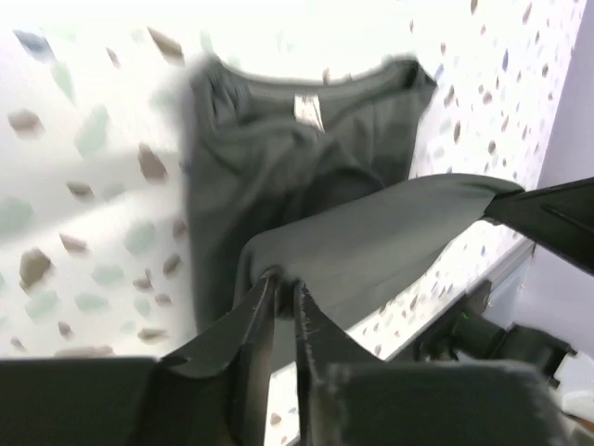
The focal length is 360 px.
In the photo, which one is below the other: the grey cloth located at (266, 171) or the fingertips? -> The fingertips.
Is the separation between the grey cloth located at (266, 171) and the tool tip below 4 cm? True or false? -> False.
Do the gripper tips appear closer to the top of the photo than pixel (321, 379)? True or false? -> True.
